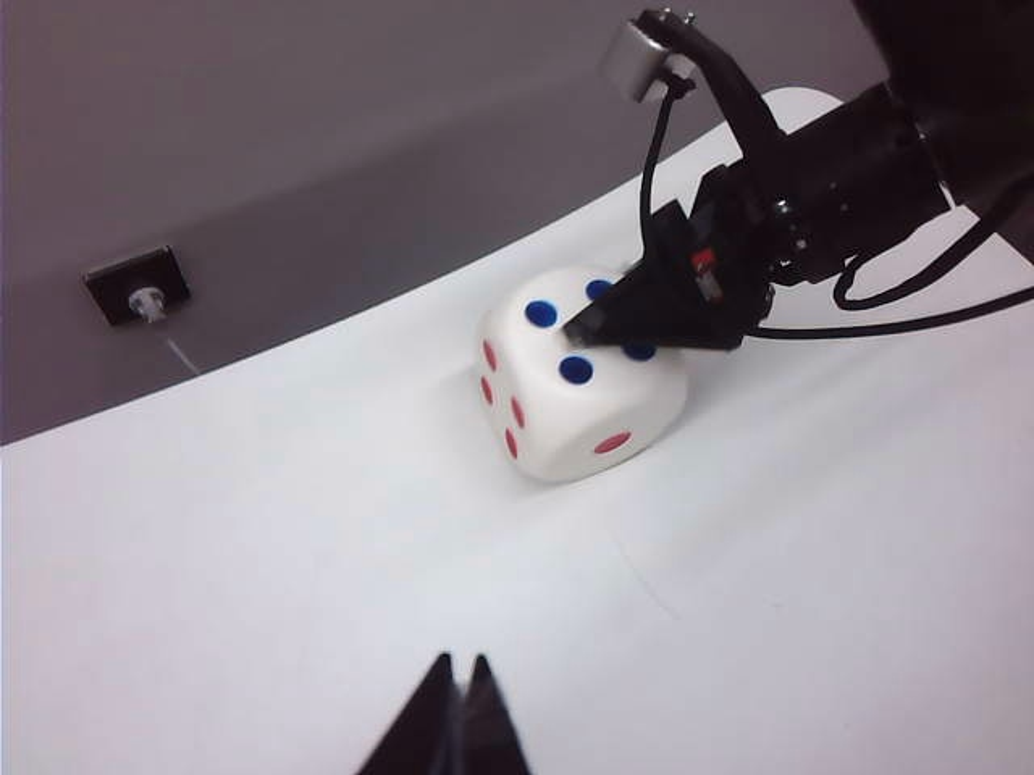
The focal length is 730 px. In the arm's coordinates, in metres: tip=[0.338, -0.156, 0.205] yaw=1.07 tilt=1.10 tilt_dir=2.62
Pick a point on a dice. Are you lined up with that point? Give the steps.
Dice: pixel (574, 394)
Where the gripper would land, going straight down: below the image
Offset right in the image ≈ 0.039 m
Offset up in the image ≈ 0.167 m
Image right, in the arm's axes = (cos(yaw), sin(yaw)) = (cos(1.07), sin(1.07)) = (0.480, 0.877)
Image up, in the arm's axes = (-sin(yaw), cos(yaw)) = (-0.877, 0.480)
Move = offset right · image right + offset up · image up = 0.039 · (0.480, 0.877) + 0.167 · (-0.877, 0.480) = (-0.128, 0.114) m
Goal = tip + move = (0.338, -0.156) + (-0.128, 0.114) = (0.210, -0.042) m
Length of the move = √((-0.128)² + 0.114²) = 0.171 m
Lined up (within 0.02 m)? 0.171 ≥ 0.02, so no
